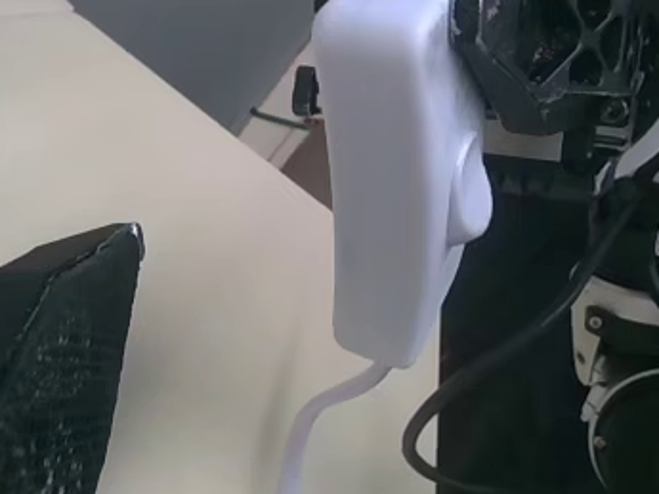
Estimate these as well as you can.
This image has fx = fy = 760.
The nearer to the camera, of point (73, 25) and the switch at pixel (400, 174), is the switch at pixel (400, 174).
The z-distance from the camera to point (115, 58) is 58.5 centimetres.
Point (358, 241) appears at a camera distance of 9.4 centimetres.
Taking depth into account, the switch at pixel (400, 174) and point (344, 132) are 0.8 centimetres apart.
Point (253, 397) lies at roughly 36.7 centimetres from the camera.
